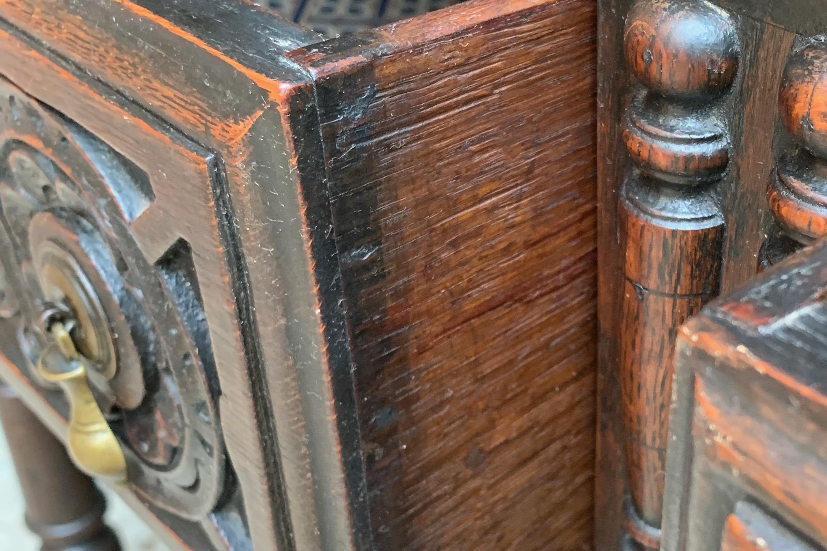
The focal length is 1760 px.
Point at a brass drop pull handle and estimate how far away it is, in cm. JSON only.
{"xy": [83, 411], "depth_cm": 39.8}
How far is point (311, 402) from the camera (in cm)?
32.9
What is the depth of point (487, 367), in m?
0.36
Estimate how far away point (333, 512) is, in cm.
34.2
